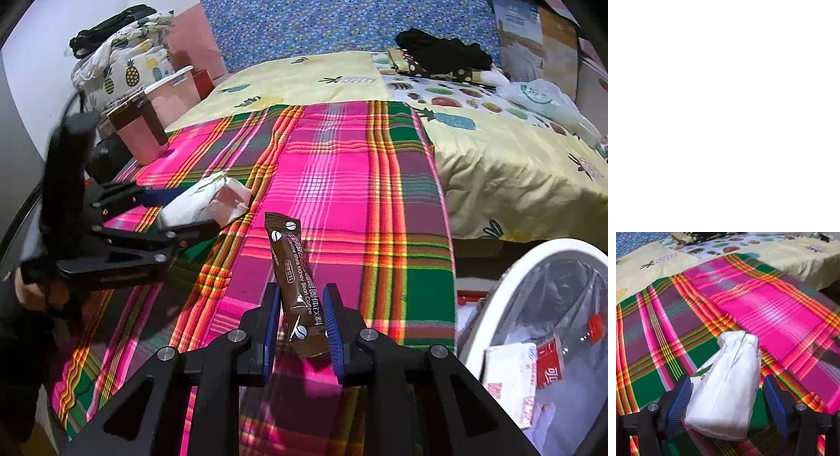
Query: How far back from the lens is the spot at pixel 636,337? No need to be exact. Tell me briefly.
Result: 17 cm.
Query: how much behind the spot at pixel 705,404 is the spot at pixel 625,363
No need to be exact. Answer in a sentence.
Result: I'd say 5 cm.
Query: How far off is the white crumpled packet at 728,387 from whoever took this picture? No need to be exact. Tell me briefly.
Result: 10 cm.
Query: Guess how far the spot at pixel 644,441 is from the lens. No need to be exact. Answer in a sentence.
Result: The camera is 5 cm from the spot at pixel 644,441.
Query: Verify: the spot at pixel 733,252 has smaller depth from the camera than the spot at pixel 729,318. Write 1 for yes and 0 for no.
Result: 0
Query: Tell me the distance from the viewpoint to the spot at pixel 821,327. No need to be exact. Tell me briefly.
Result: 16 cm from the camera.
